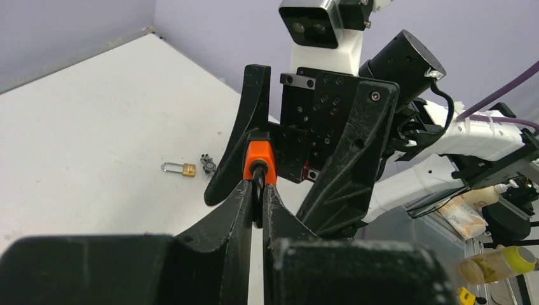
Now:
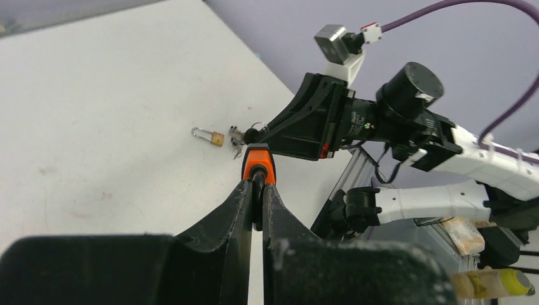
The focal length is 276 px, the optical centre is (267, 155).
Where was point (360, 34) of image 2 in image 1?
moved
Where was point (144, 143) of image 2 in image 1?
[113, 188]
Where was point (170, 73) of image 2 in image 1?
[133, 114]
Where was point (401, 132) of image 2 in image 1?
moved
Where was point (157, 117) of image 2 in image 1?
[124, 159]
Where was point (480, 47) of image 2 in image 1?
[428, 34]
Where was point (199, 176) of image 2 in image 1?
[174, 211]
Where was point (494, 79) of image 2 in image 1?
[450, 62]
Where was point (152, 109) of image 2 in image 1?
[118, 153]
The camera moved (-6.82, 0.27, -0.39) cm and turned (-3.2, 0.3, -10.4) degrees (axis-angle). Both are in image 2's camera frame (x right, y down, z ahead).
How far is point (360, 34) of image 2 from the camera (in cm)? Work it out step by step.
Same point in image 1: it moved, so can't triangulate
Estimated depth ~ 30.8 cm
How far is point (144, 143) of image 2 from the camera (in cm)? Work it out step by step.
Same point in image 1: (113, 188)
Lens distortion: small
With the camera's turn undone = (113, 188) rotated by (3.2, -0.3, 10.4) degrees = (109, 144)
Disparity in x = 109 - 144 = -35 px
Pixels from centre = 109 - 267 = -158 px
Depth = (focal length * move right - pixels from centre * move ahead) / disparity = (276 * (-6.82) - (-158) * (-0.39)) / (-35) = (-1882.32 - 61.62) / (-35) = -1943.94 / (-35) = 55.5 cm
